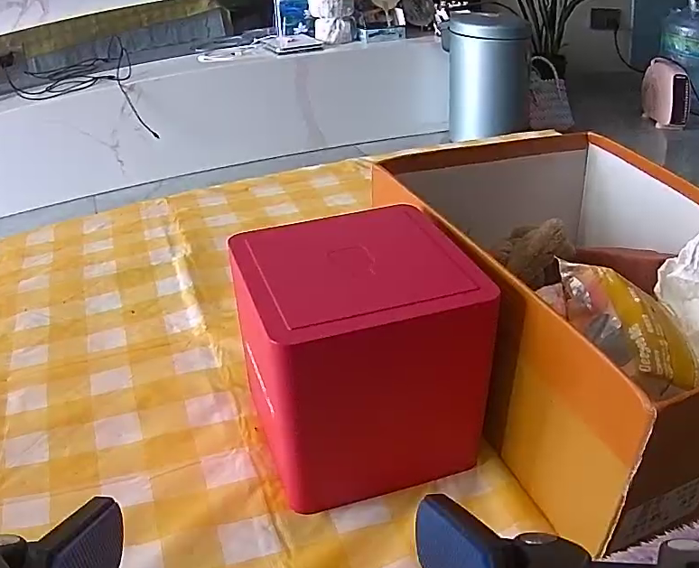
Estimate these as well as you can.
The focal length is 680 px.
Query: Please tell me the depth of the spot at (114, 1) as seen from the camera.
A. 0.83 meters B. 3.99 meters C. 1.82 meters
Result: C
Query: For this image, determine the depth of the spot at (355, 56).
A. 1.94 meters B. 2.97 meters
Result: A
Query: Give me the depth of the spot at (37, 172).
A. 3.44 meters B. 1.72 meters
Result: B
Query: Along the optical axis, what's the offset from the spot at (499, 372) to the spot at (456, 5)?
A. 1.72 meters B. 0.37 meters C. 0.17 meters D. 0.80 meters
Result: A
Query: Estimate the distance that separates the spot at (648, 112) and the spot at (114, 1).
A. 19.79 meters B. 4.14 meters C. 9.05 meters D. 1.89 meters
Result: D
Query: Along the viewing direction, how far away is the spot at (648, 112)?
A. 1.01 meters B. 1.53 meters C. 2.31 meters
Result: C
